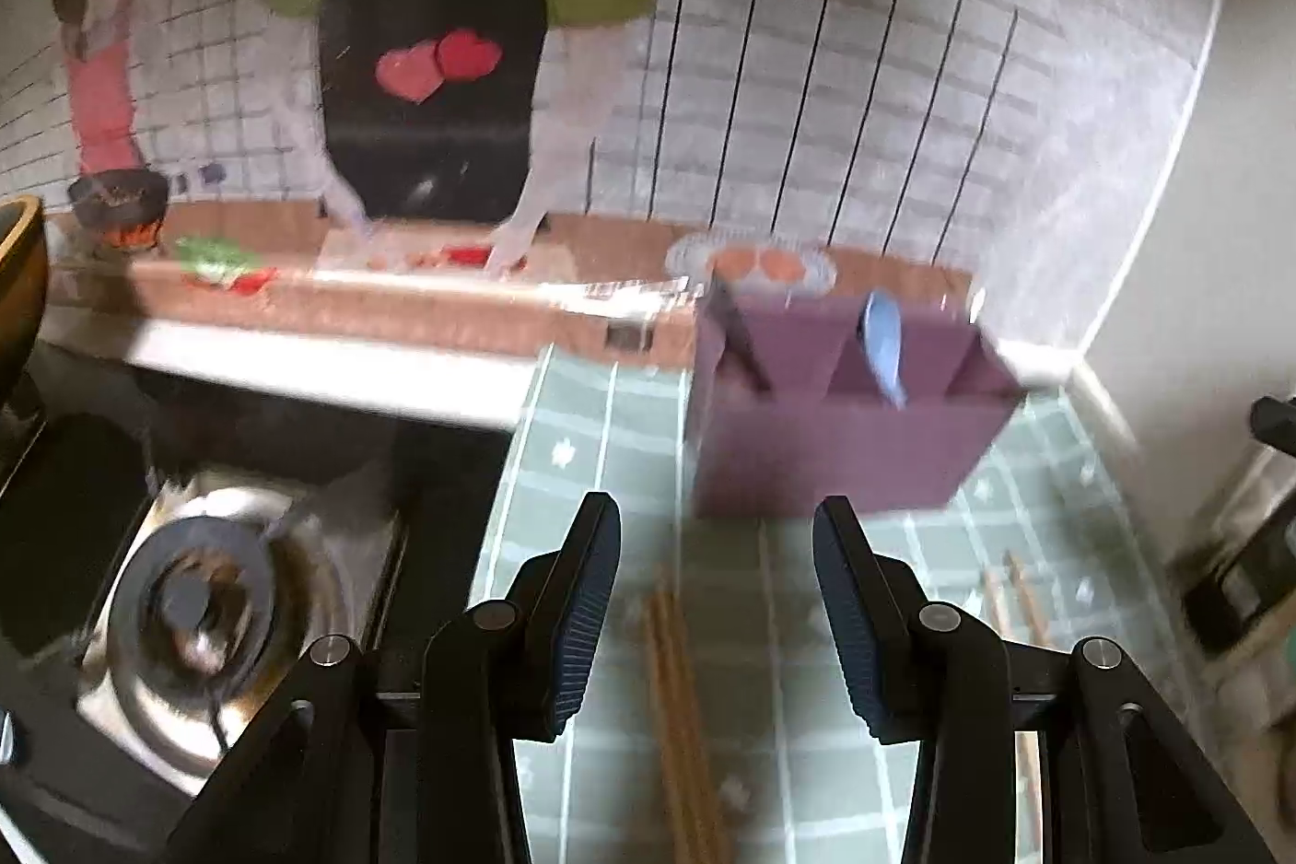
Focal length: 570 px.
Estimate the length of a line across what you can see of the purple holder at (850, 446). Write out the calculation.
Actual span ≈ 13.1 cm
Edges: (855, 296), (858, 510)
Span in the image = √((858 - 855)² + (510 - 296)²) = 214 px
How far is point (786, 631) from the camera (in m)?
0.27
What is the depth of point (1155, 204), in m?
0.35
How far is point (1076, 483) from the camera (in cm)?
37.5
